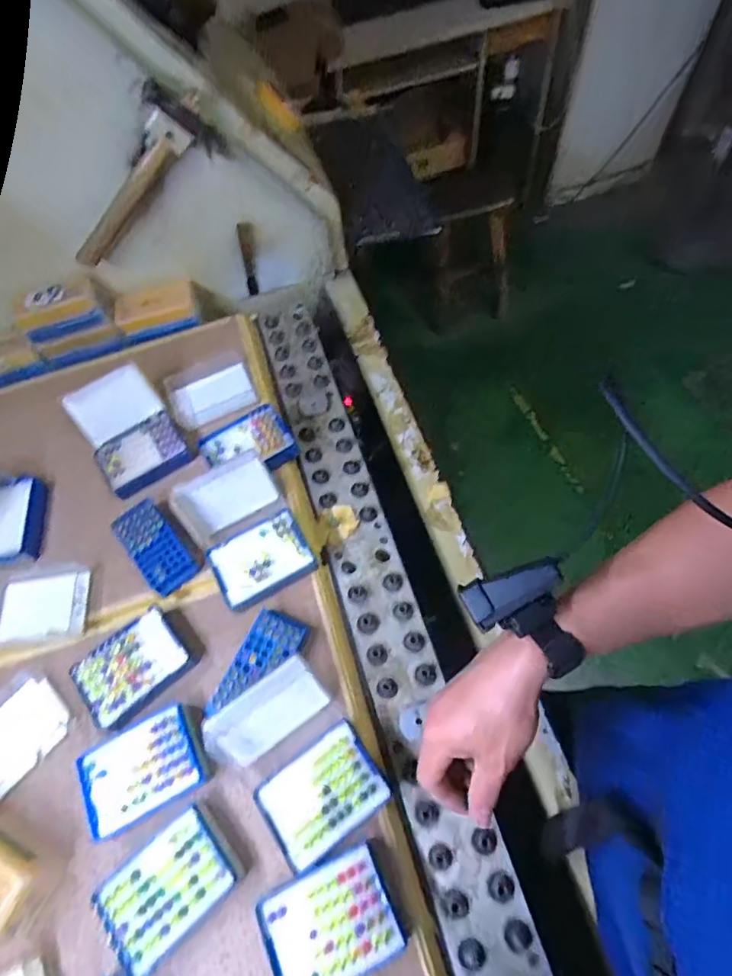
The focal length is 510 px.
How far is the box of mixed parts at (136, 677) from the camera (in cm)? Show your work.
Edges: (85, 706), (187, 622)
Physical size across the view ≈ 13.8 cm
Size in pixels = sqrt((187 - 85)^2 + (706 - 622)^2) = 132 px
Depth = focal length * physical size / size in pixels = 510 * 13.8 / 132 = 53.3 cm
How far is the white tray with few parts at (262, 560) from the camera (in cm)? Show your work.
Edges: (218, 584), (304, 537)
Physical size across the view ≈ 11.1 cm
Size in pixels = sqrt((304 - 218)^2 + (584 - 537)^2) = 98 px
Depth = focal length * physical size / size in pixels = 510 * 11.1 / 98 = 57.8 cm
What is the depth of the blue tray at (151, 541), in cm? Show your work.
Edges: (131, 507), (184, 584)
Physical size across the view ≈ 11.0 cm
Size in pixels = sqrt((184 - 131)^2 + (584 - 507)^2) = 93 px
Depth = focal length * physical size / size in pixels = 510 * 11.0 / 93 = 60.3 cm
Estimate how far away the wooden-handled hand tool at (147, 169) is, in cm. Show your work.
Edges: (158, 83), (85, 267)
Physical size across the view ≈ 26.7 cm
Size in pixels = sqrt((158 - 85)^2 + (267 - 83)^2) = 198 px
Depth = focal length * physical size / size in pixels = 510 * 26.7 / 198 = 68.8 cm
